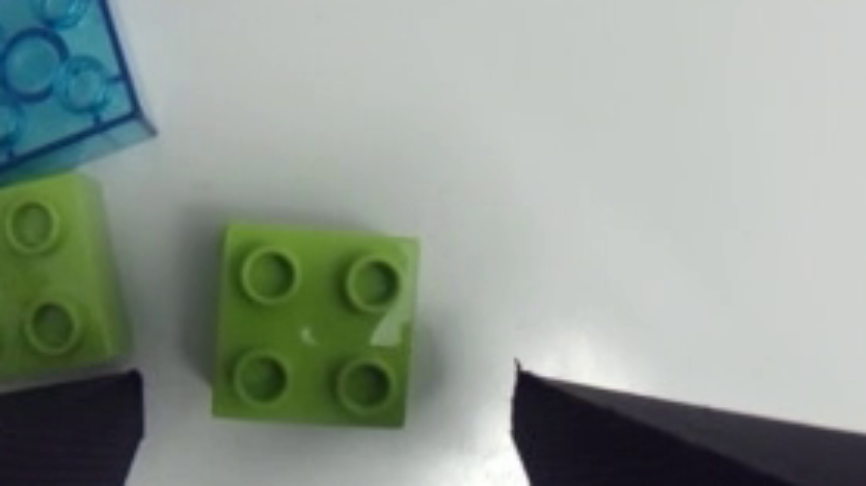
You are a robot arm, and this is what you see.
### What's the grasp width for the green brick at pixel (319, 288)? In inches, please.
Around 1.2in

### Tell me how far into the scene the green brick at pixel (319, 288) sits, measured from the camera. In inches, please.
Around 4.4in

